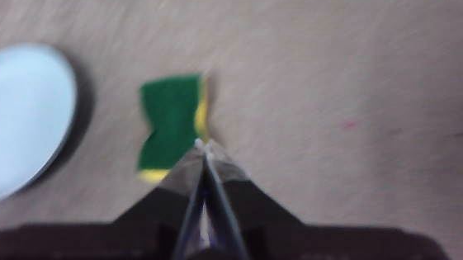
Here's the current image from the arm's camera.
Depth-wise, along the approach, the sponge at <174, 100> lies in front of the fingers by 0.230 m.
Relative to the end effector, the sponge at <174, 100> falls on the left.
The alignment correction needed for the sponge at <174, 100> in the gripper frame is 0.031 m to the left and 0.083 m down.
